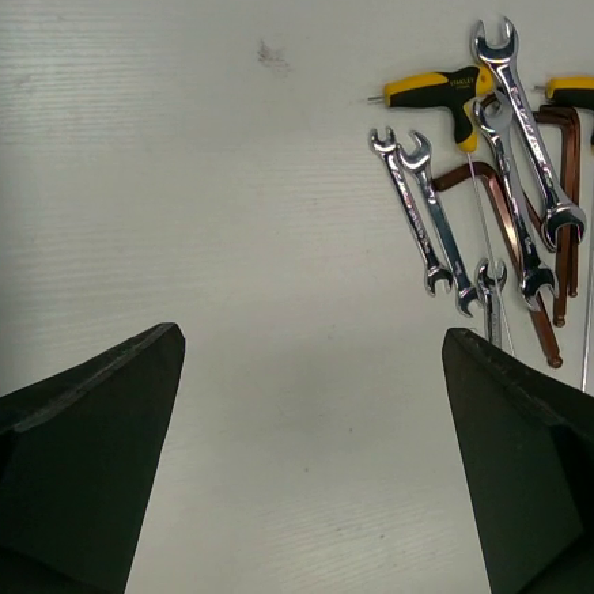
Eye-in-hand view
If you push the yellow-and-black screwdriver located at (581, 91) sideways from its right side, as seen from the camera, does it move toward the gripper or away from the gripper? toward the gripper
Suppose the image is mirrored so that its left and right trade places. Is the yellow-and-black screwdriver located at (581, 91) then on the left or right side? left
